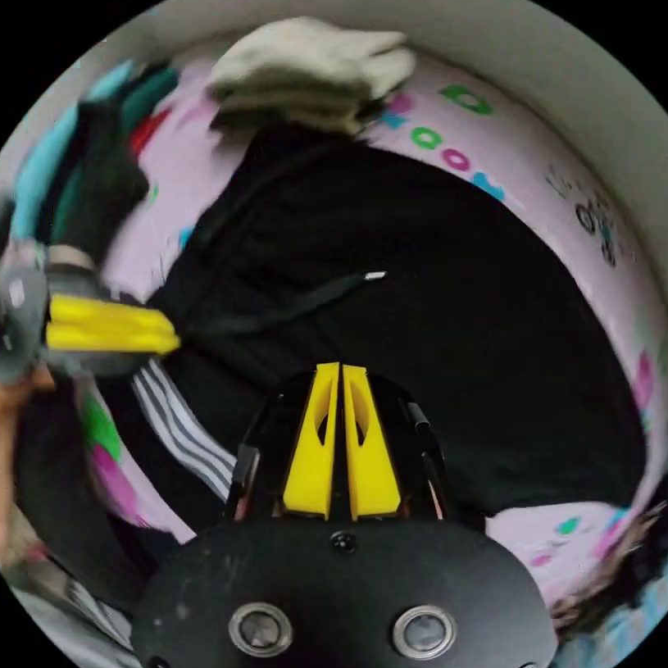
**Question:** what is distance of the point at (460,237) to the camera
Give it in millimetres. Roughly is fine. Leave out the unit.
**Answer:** 184

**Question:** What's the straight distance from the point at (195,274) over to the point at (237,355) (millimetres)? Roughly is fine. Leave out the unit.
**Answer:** 92

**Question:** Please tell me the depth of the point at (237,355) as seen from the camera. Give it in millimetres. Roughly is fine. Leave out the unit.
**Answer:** 184

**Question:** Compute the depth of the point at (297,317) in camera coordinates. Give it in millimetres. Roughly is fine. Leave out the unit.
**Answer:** 192

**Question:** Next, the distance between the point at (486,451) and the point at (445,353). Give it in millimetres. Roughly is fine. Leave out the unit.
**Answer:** 110

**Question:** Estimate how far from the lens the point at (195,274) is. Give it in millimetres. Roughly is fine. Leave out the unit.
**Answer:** 195

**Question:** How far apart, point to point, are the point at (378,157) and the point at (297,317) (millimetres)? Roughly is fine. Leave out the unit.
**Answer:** 179

